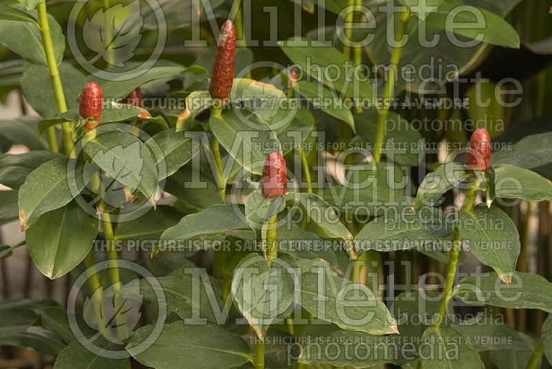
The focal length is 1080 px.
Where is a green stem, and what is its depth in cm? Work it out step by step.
Location: (389, 88)
Edges: (375, 161), (407, 10)
Apparent span = sqrt((407 - 375)^2 + (161 - 10)^2) = 154 px
Real span: about 22.9 cm
Distance = focal length * real span / apparent span = 1080 * 22.9 / 154 = 160.6 cm
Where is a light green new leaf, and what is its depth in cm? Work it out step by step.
Location: (61, 239)
Edges: (37, 267), (85, 212)
Apparent span = sqrt((85 - 37)^2 + (267 - 212)^2) = 73 px
Real span: about 9.4 cm
Distance = focal length * real span / apparent span = 1080 * 9.4 / 73 = 139.1 cm
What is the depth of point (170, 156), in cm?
137.6
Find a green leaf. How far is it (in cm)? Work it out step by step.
Location: (341, 300)
Edges: (293, 265), (397, 332)
Apparent span = sqrt((397 - 293)^2 + (332 - 265)^2) = 124 px
Real span: about 14.9 cm
Distance = focal length * real span / apparent span = 1080 * 14.9 / 124 = 129.8 cm
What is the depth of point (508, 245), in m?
1.314
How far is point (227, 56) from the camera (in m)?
1.349
